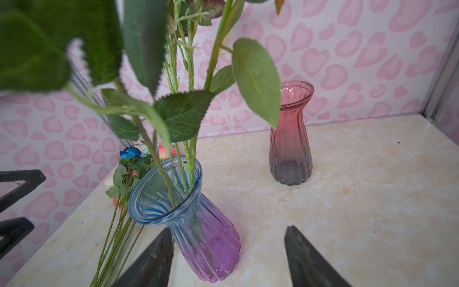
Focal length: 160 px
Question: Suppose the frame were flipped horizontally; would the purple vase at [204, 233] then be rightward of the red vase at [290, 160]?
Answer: yes

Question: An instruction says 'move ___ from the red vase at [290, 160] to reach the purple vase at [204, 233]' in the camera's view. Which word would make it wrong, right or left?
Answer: right

